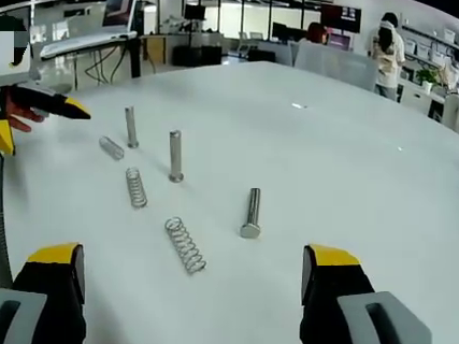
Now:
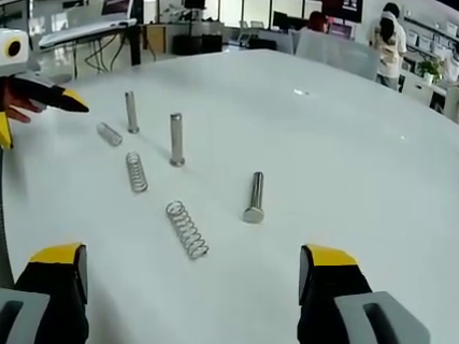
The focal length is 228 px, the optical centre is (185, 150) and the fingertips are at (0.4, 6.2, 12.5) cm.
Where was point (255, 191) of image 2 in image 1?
[252, 207]
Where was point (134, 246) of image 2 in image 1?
[134, 260]
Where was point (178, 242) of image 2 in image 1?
[177, 257]
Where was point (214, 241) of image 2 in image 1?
[211, 256]
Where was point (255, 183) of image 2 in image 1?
[252, 198]
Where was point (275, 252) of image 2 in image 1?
[273, 265]
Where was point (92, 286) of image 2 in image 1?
[91, 292]
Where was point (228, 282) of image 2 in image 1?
[225, 295]
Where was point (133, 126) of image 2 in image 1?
[133, 141]
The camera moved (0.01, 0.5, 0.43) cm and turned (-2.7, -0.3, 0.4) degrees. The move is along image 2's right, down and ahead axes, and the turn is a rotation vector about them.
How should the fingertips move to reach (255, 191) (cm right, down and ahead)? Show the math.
In image 1: (252, 207)
Lens distortion: small
With the camera's turn undone = (252, 207) rotated by (2.7, 0.3, -0.4) degrees = (253, 195)
Shift in y = 195 - 191 = 4 px, too small to triangulate
Estimated depth ≈ 20.1 cm
Right of the camera ≈ 6.5 cm
Down from the camera ≈ 3.8 cm
From the fingertips = (right, down, depth) - fingertips = (6.5, 3.8, 20.1) - (0.4, 6.2, 12.5) = (6.1, -2.4, 7.6) cm
Is that point where the fingertips would close? no
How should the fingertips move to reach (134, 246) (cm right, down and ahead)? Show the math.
In image 1: (134, 260)
Lens distortion: too large to triangulate
Estimated depth ≈ 16.3 cm
Right of the camera ≈ -3.9 cm
Down from the camera ≈ 7.5 cm
From the fingertips = (right, down, depth) - fingertips = (-3.9, 7.5, 16.3) - (0.4, 6.2, 12.5) = (-4.3, 1.3, 3.8) cm
Is that point where the fingertips would close? no
